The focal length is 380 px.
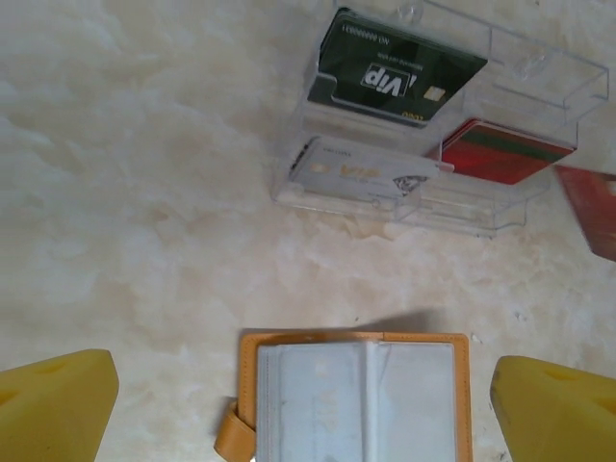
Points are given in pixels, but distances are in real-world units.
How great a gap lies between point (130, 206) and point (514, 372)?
0.718 feet

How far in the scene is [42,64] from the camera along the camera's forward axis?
22.9 centimetres

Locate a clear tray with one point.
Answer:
(544, 78)

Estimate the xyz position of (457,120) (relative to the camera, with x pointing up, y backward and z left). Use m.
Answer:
(0.073, -0.241, -0.100)

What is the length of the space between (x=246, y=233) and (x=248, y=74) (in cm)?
11.6

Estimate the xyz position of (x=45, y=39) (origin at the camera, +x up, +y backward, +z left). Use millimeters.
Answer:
(120, -231, 158)

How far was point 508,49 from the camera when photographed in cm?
22.8

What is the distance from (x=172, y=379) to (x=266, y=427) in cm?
6.4

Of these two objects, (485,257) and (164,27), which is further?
(485,257)

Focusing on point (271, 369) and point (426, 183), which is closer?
point (271, 369)

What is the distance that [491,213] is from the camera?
0.33 metres

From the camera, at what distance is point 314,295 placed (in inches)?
10.34

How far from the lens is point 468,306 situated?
0.30m

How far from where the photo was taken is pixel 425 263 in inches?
11.66

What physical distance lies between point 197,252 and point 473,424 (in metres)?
0.24

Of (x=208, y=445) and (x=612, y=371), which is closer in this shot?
(x=208, y=445)

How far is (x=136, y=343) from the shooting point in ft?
0.73

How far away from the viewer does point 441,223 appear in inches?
12.08
